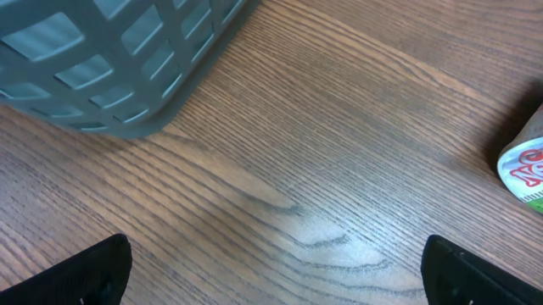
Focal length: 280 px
### Move the end effector until it points at the basket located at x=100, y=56 — how far in each direction, sideways and vertical? No need to be exact.
7 centimetres left / 6 centimetres up

### distance camera the basket
No need to be exact.
12 centimetres

